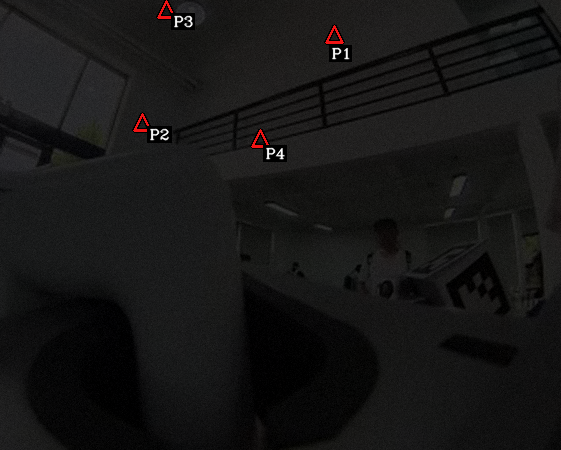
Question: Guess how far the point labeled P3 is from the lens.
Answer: 3.34 m.

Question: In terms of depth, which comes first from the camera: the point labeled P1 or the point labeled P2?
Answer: The point labeled P1.

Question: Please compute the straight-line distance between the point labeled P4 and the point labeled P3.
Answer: 3.00 m.

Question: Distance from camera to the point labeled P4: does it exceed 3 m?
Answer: Yes.

